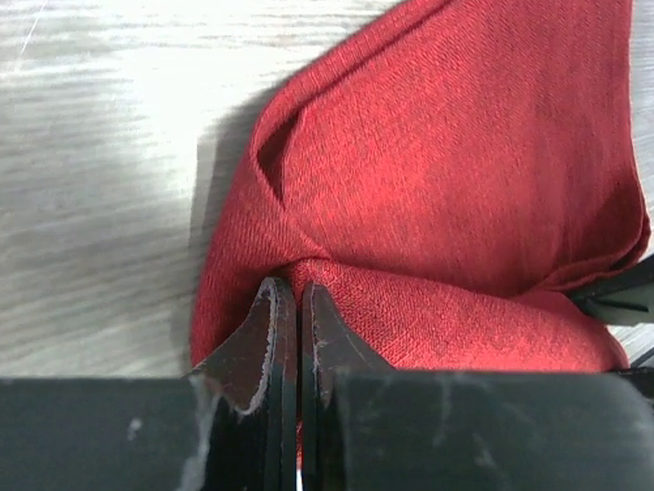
Estimate the camera's range to the point at (477, 133).
around 19.6 cm
How far back from the lens is the point at (323, 374)?
around 8.0 cm
How far are the point at (323, 374) and the point at (285, 38) from each other?
around 9.3 cm
